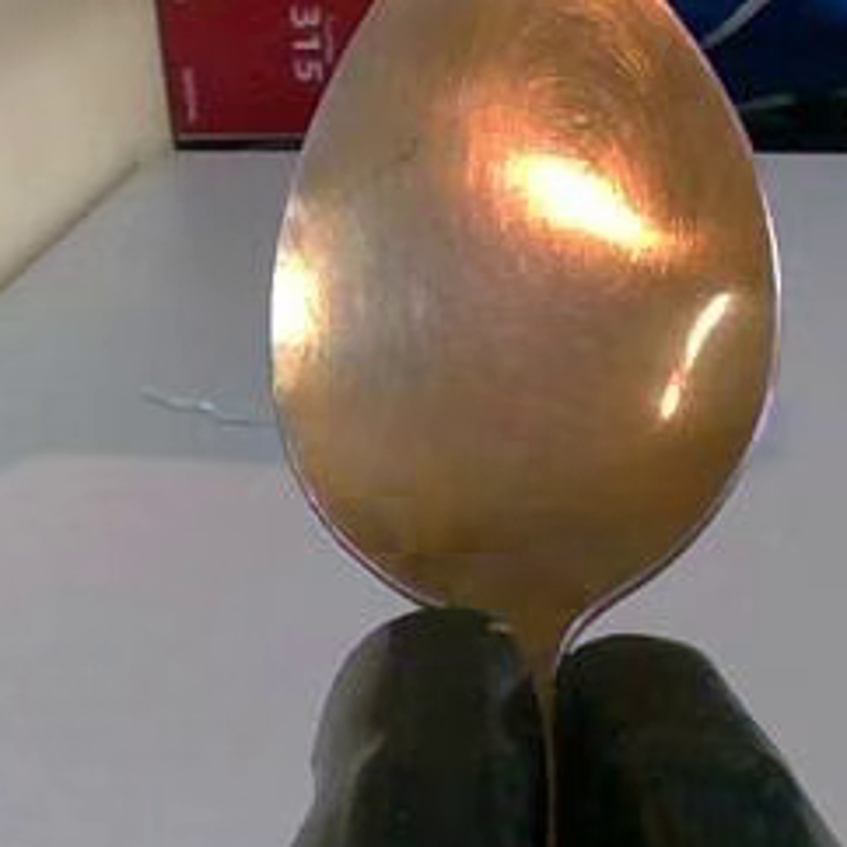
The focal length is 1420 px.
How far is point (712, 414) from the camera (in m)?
0.116
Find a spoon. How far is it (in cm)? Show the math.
Pixel: (523, 257)
Edges: (388, 583), (664, 1)
Apparent span = sqrt((664 - 388)**2 + (583 - 1)**2) = 644 px
Actual span ~ 5.5 cm
Distance from the camera = focal length * actual span / apparent span = 1420 * 5.5 / 644 = 12.1 cm
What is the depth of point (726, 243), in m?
0.118
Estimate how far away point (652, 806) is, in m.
0.073
